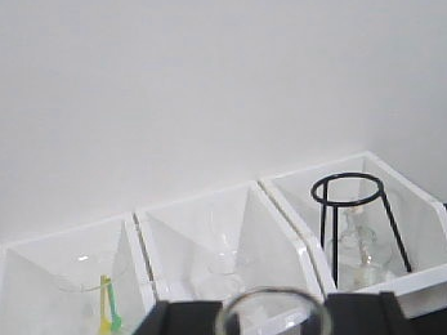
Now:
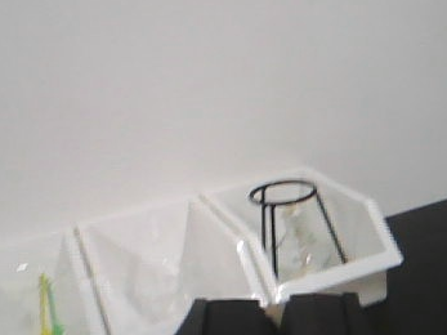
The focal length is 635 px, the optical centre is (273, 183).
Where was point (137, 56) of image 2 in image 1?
[197, 40]
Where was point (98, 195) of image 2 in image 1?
[156, 182]
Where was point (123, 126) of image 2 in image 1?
[181, 113]
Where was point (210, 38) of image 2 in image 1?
[274, 19]
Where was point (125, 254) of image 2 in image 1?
[182, 240]
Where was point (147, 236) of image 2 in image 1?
[204, 222]
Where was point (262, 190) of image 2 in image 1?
[324, 183]
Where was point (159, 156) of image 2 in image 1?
[217, 143]
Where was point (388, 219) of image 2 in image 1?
out of view
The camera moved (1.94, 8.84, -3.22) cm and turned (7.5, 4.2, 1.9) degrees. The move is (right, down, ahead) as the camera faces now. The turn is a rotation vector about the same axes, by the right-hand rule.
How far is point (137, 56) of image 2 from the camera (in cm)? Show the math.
Match in image 1: (197, 40)
Lens distortion: small
Without the rotation = (197, 40) rotated by (-7.5, -4.2, -1.9) degrees = (148, 128)
Disparity in y = 128 - 56 = 72 px
Pixels from centre = 128 - 183 = -55 px
Depth = (focal length * move down - pixels from centre * move ahead) / disparity = (635 * 8.84 - (-55) * (-3.22)) / 72 = (5613.4 - 177.1) / 72 = 5436.3 / 72 = 75.5 cm
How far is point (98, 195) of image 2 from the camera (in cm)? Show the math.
Match in image 1: (156, 182)
Lens distortion: small
Without the rotation = (156, 182) rotated by (-7.5, -4.2, -1.9) degrees = (107, 271)
Disparity in y = 271 - 195 = 76 px
Pixels from centre = 271 - 183 = 88 px
Depth = (focal length * move down - pixels from centre * move ahead) / disparity = (635 * 8.84 - 88 * (-3.22)) / 76 = (5613.4 - (-283.36)) / 76 = 5896.76 / 76 = 77.6 cm
